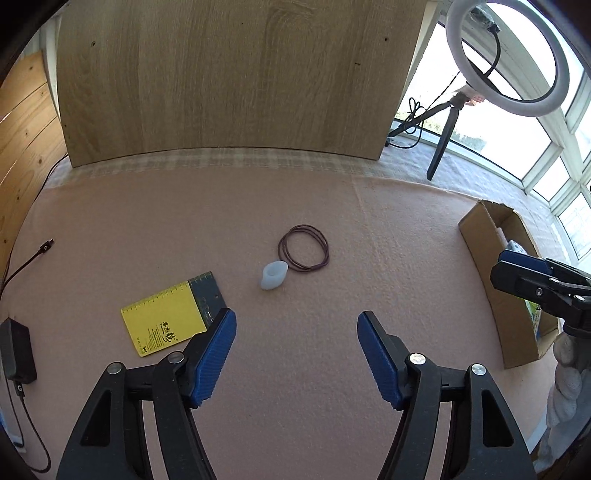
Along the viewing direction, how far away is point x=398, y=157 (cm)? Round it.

38 centimetres

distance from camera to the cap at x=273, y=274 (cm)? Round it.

18 centimetres

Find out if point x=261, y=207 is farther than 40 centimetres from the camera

No

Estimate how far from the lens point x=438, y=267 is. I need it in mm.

254 millimetres

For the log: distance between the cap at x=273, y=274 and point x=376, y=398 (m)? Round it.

0.15 metres

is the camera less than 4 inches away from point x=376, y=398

No

